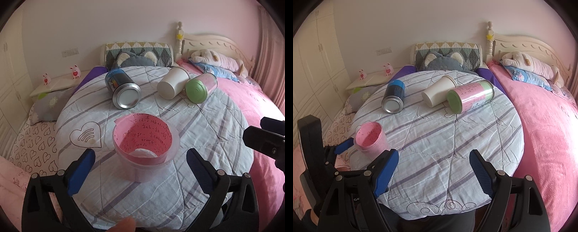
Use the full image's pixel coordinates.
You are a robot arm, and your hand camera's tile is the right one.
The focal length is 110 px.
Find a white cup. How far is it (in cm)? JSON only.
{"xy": [438, 91], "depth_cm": 29.1}
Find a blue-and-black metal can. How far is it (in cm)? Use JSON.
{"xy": [394, 96], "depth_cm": 27.9}
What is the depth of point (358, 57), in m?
1.214
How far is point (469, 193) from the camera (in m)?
0.155
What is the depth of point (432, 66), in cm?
91.7
